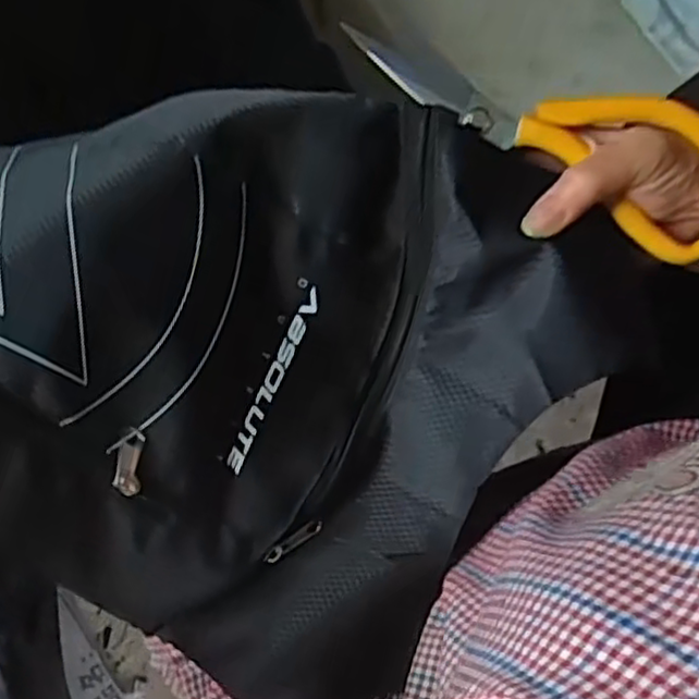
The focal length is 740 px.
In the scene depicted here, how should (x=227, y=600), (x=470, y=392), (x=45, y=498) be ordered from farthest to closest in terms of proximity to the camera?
(x=470, y=392), (x=227, y=600), (x=45, y=498)

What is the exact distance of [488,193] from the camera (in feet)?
1.228

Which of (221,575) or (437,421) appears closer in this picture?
(221,575)

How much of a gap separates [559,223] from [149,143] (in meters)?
0.186

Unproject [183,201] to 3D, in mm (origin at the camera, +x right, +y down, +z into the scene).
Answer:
(-76, -63, 343)

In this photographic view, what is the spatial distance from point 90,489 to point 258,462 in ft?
0.274

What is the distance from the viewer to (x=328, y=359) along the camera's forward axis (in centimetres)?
38.3

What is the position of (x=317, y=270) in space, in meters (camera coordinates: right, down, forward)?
(-0.019, -0.035, 0.379)

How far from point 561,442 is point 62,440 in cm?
30.1

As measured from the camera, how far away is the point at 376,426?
387mm

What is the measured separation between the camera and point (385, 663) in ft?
1.168

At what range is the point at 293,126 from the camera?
0.364 m

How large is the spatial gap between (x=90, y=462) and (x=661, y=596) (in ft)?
0.748

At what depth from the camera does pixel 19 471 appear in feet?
0.990

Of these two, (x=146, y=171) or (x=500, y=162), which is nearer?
(x=146, y=171)

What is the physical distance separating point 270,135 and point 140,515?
0.182 meters

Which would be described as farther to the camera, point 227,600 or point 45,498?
point 227,600

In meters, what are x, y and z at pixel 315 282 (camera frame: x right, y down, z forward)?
(-0.020, -0.029, 0.379)

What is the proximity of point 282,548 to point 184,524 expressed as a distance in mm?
53

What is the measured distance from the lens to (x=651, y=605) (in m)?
0.217

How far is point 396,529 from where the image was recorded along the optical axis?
364 mm

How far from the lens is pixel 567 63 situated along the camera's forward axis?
3.660 feet

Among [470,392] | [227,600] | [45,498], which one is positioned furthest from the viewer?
[470,392]
